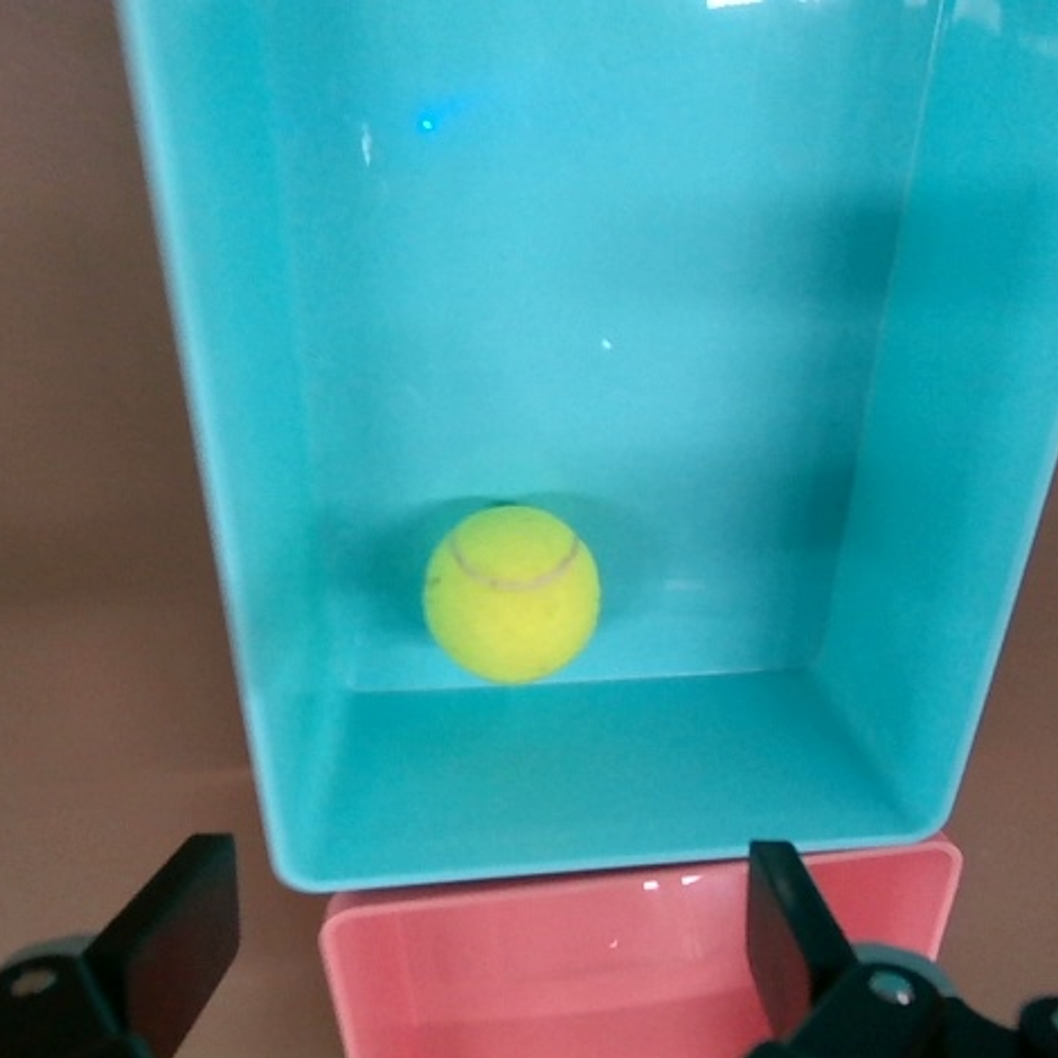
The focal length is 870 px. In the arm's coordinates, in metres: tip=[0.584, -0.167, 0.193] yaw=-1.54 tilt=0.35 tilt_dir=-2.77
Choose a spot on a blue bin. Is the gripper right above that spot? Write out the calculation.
Blue bin: pixel (1025, 426)
Spot straight below the gripper: (466, 525)
Gap right in the image ~ 0.165 m
Gap up in the image ~ 0.044 m
Image right, in the arm's axes = (cos(yaw), sin(yaw)) = (cos(-1.54), sin(-1.54)) = (0.031, -1.000)
Image up, in the arm's axes = (-sin(yaw), cos(yaw)) = (1.000, 0.031)
Move = gap right * image right + gap up * image up = 0.165 * (0.031, -1.000) + 0.044 * (1.000, 0.031) = (0.049, -0.164) m
Goal = tip + move = (0.584, -0.167) + (0.049, -0.164) = (0.633, -0.331) m
Length of the move = sqrt(0.049**2 + (-0.164)**2) = 0.171 m
Lined up (within 0.02 m)? 0.171 >= 0.02, so no
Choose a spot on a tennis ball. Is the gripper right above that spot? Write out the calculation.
Tennis ball: pixel (509, 595)
Spot straight below the gripper: (466, 525)
Gap right in the image ~ 0.012 m
Gap up in the image ~ -0.017 m
Image right, in the arm's axes = (cos(yaw), sin(yaw)) = (cos(-1.54), sin(-1.54)) = (0.031, -1.000)
Image up, in the arm's axes = (-sin(yaw), cos(yaw)) = (1.000, 0.031)
Move = gap right * image right + gap up * image up = 0.012 * (0.031, -1.000) + (-0.017) * (1.000, 0.031) = (-0.017, -0.013) m
Goal = tip + move = (0.584, -0.167) + (-0.017, -0.013) = (0.567, -0.180) m
Length of the move = sqrt((-0.017)**2 + (-0.013)**2) = 0.021 m
Lined up (within 0.02 m)? 0.021 >= 0.02, so no
